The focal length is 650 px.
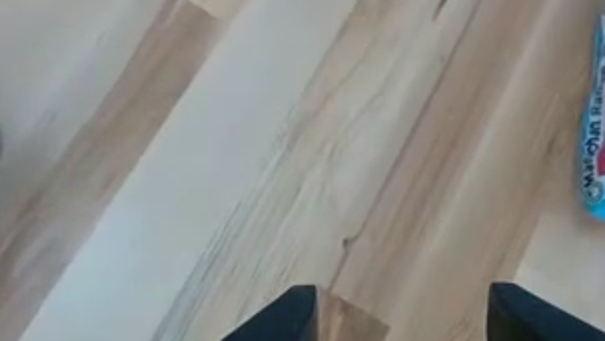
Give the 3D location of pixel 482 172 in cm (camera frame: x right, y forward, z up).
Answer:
(8.9, 31.5, -0.1)

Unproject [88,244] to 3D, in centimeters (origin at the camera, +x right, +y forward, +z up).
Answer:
(-8.7, 27.0, -3.1)

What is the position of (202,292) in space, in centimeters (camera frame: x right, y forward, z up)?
(-4.2, 27.4, -5.2)

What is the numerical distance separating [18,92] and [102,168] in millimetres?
47

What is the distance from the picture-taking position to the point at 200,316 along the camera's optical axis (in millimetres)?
271

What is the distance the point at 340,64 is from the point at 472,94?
0.228 ft

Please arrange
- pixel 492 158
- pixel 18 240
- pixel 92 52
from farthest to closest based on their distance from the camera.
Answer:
pixel 492 158 > pixel 92 52 > pixel 18 240

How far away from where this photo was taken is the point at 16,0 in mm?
290

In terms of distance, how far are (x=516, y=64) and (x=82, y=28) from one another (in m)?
0.21

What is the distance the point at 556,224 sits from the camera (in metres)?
0.32

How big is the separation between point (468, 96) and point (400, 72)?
0.04 meters

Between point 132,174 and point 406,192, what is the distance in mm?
124

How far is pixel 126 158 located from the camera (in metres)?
0.28

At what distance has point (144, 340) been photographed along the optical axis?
10.42 inches

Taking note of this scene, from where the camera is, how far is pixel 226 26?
12.09 inches

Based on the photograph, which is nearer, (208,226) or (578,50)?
(208,226)

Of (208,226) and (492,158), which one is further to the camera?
(492,158)

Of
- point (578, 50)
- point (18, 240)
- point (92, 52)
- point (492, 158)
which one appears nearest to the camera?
point (18, 240)

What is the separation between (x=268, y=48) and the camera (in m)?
0.31

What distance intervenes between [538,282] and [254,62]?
6.76 inches

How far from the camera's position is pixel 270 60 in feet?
1.01

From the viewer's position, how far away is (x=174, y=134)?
11.38 inches
